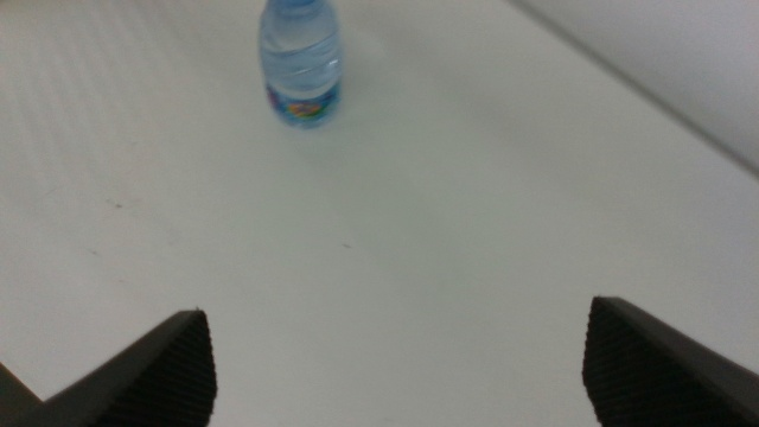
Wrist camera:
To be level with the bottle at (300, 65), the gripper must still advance 314 millimetres.
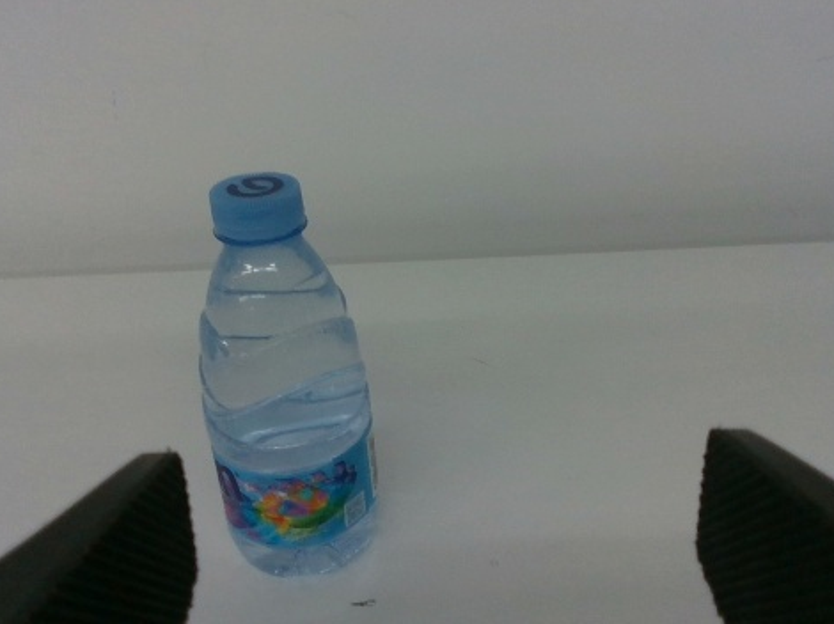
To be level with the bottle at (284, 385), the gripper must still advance 160 millimetres.
